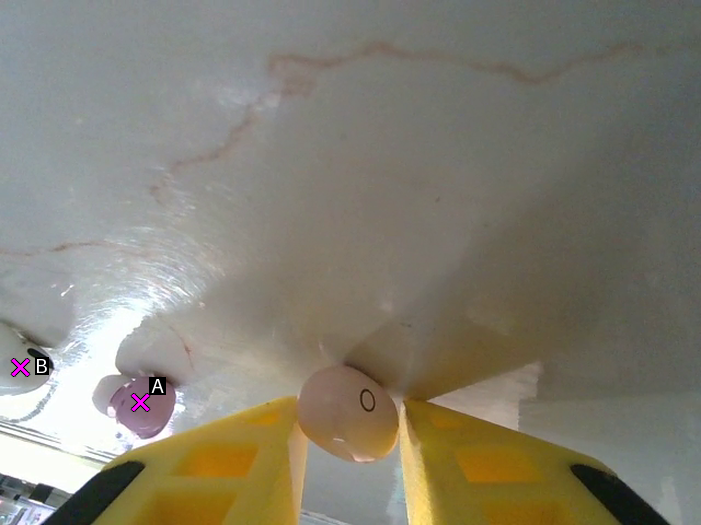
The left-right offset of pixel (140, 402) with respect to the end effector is two inches left.
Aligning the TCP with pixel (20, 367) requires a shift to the left.
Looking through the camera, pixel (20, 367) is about five inches away.
